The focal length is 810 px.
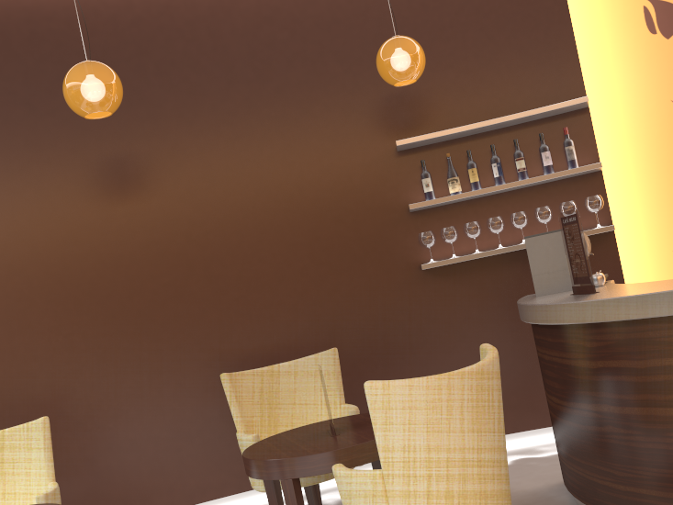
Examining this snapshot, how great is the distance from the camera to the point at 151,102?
227 inches

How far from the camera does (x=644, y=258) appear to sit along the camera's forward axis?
621cm

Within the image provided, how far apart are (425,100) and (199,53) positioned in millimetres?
1631

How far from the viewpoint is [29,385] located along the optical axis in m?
5.42

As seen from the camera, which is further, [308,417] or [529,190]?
[529,190]

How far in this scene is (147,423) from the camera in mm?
5585

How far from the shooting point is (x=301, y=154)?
586 centimetres

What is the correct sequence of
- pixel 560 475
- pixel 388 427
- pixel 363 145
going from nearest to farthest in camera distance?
pixel 388 427 < pixel 560 475 < pixel 363 145

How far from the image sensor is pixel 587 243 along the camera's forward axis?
4.43 meters

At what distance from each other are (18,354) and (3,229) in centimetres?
84

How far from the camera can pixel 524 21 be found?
571cm

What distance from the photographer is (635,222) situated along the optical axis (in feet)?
20.4

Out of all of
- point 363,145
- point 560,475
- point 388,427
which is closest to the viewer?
point 388,427

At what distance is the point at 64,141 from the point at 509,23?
3171 mm

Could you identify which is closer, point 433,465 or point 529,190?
point 433,465

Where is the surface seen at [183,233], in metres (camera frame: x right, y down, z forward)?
(-1.07, -0.13, 5.74)

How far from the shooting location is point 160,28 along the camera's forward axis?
19.1 feet

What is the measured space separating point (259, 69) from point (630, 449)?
3.72 meters

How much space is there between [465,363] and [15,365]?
3055 mm

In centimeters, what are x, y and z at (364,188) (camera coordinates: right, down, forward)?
(20, -46, 585)

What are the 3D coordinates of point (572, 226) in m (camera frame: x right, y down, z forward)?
(1.15, -0.13, 3.94)

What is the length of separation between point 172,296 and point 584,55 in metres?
3.63

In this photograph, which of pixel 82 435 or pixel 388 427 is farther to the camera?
pixel 82 435
